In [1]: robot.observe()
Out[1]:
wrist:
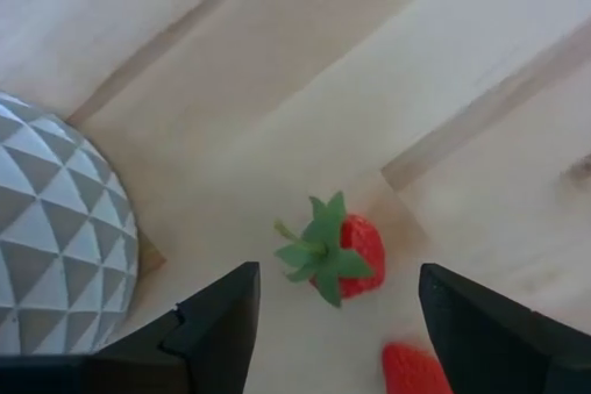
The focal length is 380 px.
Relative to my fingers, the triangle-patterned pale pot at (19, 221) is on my left.
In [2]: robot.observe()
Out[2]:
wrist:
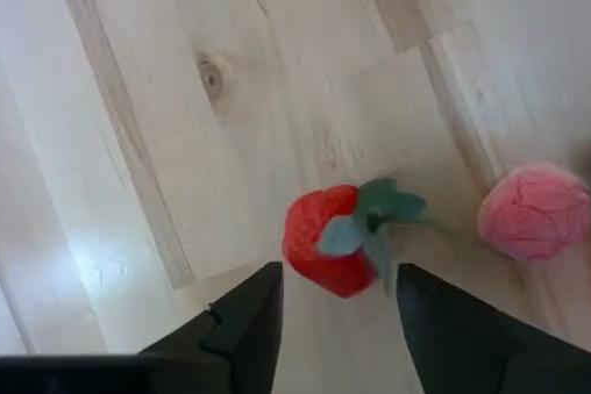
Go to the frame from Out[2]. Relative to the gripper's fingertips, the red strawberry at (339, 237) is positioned 0.1 centimetres to the left, 1.1 centimetres up and 0.5 centimetres forward.
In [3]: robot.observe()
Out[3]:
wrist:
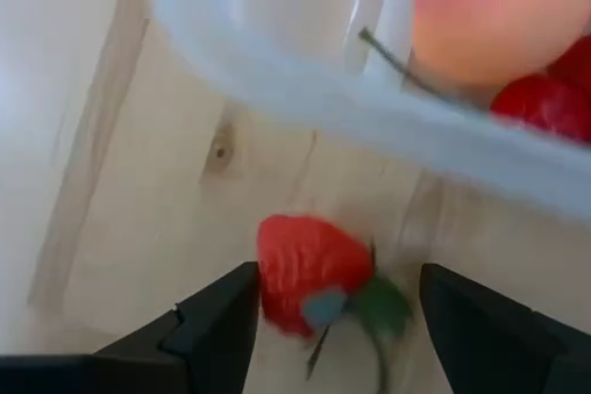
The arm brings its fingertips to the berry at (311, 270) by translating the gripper 0.9 centimetres to the left, 0.6 centimetres up and 0.6 centimetres back.
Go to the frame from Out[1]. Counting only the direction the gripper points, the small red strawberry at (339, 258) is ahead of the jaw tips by 3.4 centimetres.
